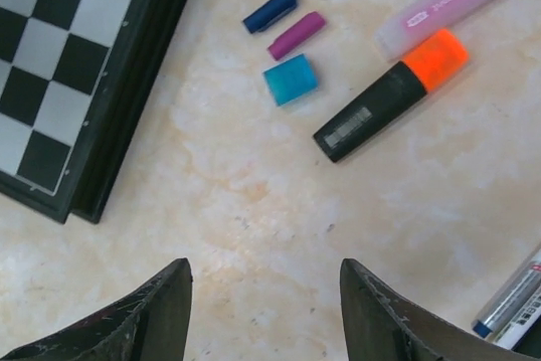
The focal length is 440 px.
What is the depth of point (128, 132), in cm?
31.8
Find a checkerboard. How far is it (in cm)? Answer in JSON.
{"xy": [47, 32], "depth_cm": 30.0}
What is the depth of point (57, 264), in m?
0.335
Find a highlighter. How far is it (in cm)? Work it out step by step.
Pixel: (435, 60)
Endpoints: (321, 147), (460, 42)
Apparent size = √((460 - 321)² + (147 - 42)²) = 174 px
Actual size ≈ 10.5 cm
Depth = focal length · actual size / apparent size = 440 · 10.5 / 174 = 26.6 cm
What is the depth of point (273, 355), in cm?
29.5
